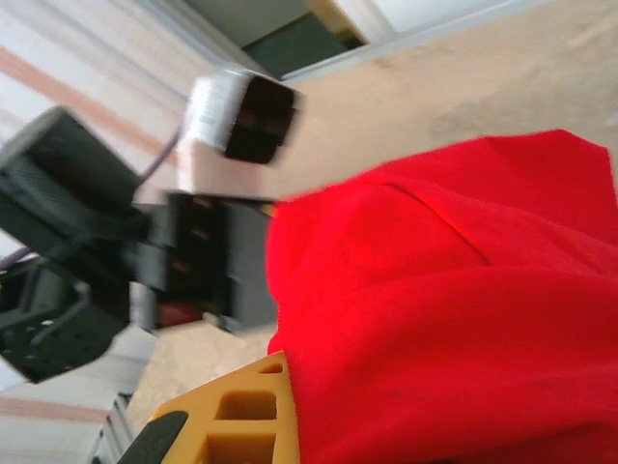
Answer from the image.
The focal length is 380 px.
Tell me the distance from the viewpoint to pixel (x=49, y=339). Answer in centimeters. -> 23.0 centimetres
Tell me the distance from the viewpoint to pixel (x=155, y=151). Answer in centimeters. -> 75.1 centimetres
Tell me the distance from the viewpoint to pixel (x=577, y=113). Answer in centimeters. -> 32.9 centimetres
Tell me the distance from the viewpoint to pixel (x=83, y=33). Answer in centimeters. -> 65.4 centimetres
Tell me the distance from the viewpoint to pixel (x=291, y=189). Answer in centimeters. -> 60.7 centimetres
